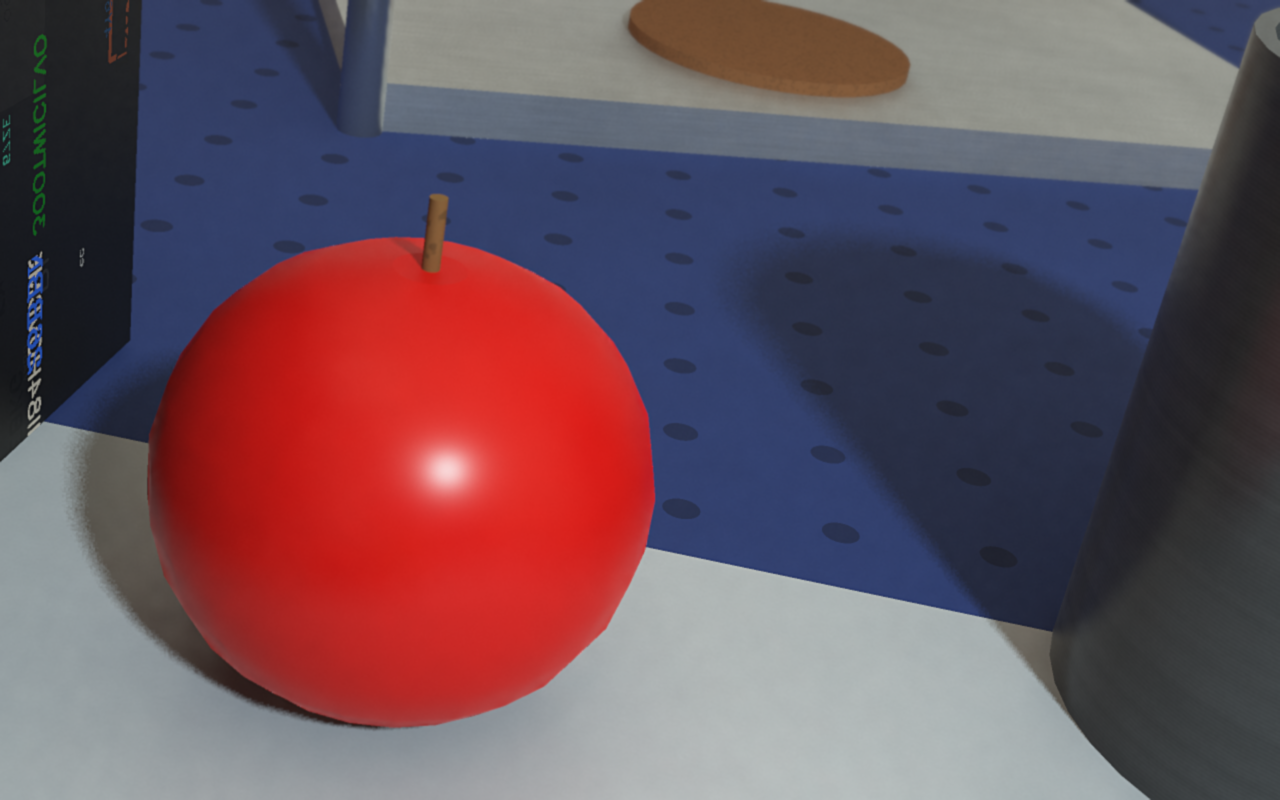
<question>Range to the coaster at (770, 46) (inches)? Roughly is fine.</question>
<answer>Approximately 21 inches.</answer>
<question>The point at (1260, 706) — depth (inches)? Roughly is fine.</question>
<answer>The camera is 10 inches from the point at (1260, 706).</answer>
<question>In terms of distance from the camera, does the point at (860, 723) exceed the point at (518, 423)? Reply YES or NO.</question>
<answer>YES</answer>
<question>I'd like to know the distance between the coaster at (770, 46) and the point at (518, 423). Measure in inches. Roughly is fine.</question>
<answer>About 14 inches.</answer>
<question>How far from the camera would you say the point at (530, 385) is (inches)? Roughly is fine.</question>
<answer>The camera is 9 inches from the point at (530, 385).</answer>
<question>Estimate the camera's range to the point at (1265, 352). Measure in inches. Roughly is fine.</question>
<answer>About 9 inches.</answer>
